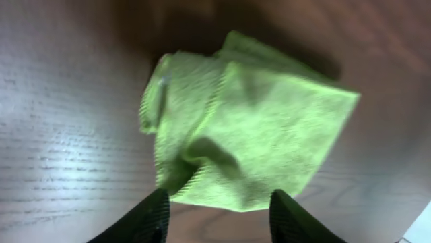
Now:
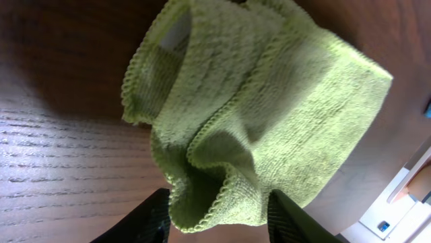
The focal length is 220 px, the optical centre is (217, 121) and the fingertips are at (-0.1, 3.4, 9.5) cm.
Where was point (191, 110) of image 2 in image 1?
[179, 122]
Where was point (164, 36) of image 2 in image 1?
[161, 78]
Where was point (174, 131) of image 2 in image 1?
[171, 137]
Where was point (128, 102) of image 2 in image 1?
[143, 119]
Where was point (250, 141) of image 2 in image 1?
[228, 144]
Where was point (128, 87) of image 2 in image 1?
[143, 110]
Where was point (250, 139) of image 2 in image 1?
[227, 142]
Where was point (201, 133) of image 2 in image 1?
[188, 137]
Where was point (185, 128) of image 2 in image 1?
[179, 134]
